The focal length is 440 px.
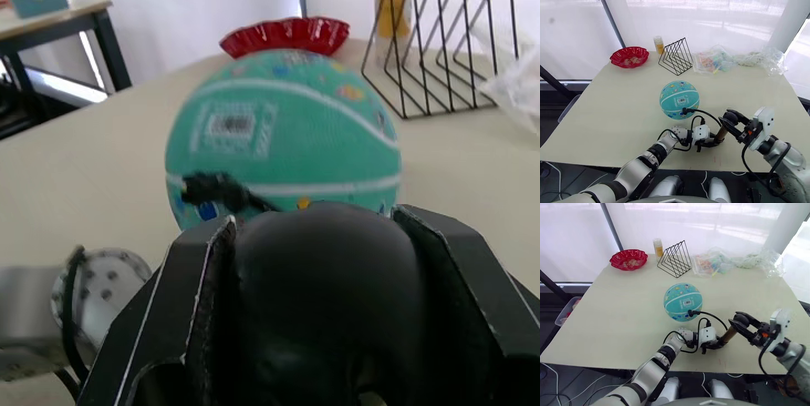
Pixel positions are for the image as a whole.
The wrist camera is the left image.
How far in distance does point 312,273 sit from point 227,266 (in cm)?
1.7

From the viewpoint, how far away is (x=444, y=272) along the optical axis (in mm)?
67

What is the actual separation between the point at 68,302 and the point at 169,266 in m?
0.195

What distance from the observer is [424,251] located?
73 millimetres

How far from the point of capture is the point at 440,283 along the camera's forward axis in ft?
0.221

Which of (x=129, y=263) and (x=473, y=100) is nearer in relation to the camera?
(x=129, y=263)

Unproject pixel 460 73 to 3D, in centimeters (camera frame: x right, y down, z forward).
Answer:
(28.5, -19.2, 64.2)

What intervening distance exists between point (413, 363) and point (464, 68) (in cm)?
69.2

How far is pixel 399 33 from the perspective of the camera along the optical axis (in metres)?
0.689

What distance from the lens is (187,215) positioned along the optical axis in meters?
0.281

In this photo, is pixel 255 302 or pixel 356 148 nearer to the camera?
pixel 255 302

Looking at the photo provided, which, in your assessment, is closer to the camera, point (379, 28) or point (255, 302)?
point (255, 302)

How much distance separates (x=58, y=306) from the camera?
0.776 ft

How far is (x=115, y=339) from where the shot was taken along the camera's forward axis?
0.060 m

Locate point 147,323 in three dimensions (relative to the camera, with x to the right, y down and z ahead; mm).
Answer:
(-17, 17, 61)

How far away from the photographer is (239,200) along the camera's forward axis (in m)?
0.234

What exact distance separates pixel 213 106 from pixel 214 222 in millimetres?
203

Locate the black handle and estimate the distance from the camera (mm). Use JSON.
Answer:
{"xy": [322, 271], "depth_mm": 65}
